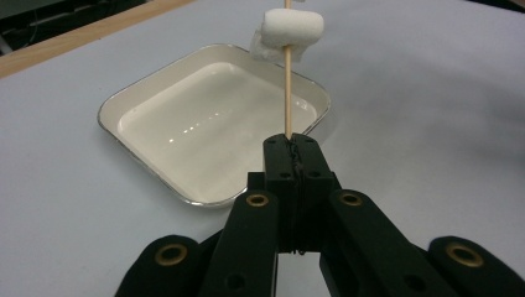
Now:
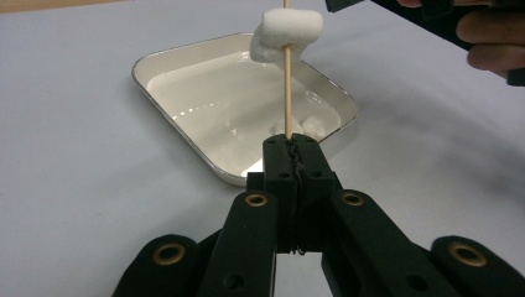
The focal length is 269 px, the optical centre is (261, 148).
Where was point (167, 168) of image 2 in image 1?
[146, 206]
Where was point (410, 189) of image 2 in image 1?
[398, 173]
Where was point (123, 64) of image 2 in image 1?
[95, 109]
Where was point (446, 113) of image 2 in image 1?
[434, 76]
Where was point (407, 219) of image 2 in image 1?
[397, 206]
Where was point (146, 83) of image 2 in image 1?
[116, 125]
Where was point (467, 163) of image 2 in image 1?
[461, 128]
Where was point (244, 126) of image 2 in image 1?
[217, 145]
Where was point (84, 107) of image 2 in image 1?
[63, 161]
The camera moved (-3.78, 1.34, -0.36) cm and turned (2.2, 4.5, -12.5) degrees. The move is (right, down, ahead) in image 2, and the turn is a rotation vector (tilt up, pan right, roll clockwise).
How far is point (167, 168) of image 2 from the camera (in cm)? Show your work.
In image 1: (146, 206)
Lens distortion: small
Corrected for the turn = (146, 206) rotated by (-2.2, -4.5, 12.5) degrees = (108, 189)
Parallax in x = 108 - 167 = -59 px
Pixels from centre = 108 - 261 = -153 px
Depth = (focal length × move right - pixels from centre × move ahead) / parallax = (269 × (-3.78) - (-153) × (-0.36)) / (-59) = (-1016.82 - 55.08) / (-59) = -1071.9 / (-59) = 18.2 cm
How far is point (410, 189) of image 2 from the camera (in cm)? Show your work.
In image 1: (398, 173)
Lens distortion: small
Corrected for the turn = (398, 173) rotated by (-2.2, -4.5, 12.5) degrees = (364, 208)
Parallax in x = 364 - 410 = -46 px
Pixels from centre = 364 - 261 = 103 px
Depth = (focal length × move right - pixels from centre × move ahead) / parallax = (269 × (-3.78) - 103 × (-0.36)) / (-46) = (-1016.82 - (-37.08)) / (-46) = -979.74 / (-46) = 21.3 cm
